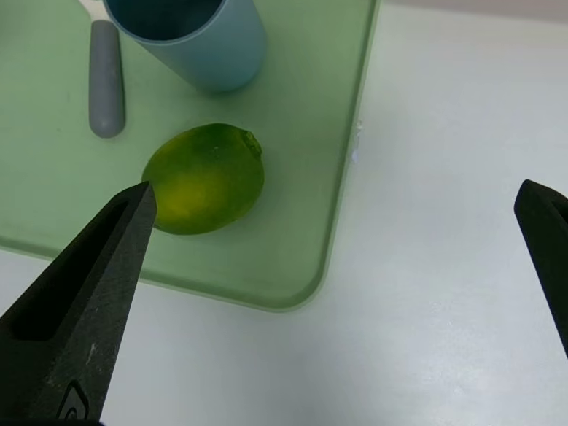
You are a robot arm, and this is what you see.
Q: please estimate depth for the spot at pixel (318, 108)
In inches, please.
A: 13.2
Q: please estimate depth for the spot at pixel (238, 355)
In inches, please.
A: 13.3
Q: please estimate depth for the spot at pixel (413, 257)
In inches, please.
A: 12.7
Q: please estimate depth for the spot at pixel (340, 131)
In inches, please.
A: 13.1
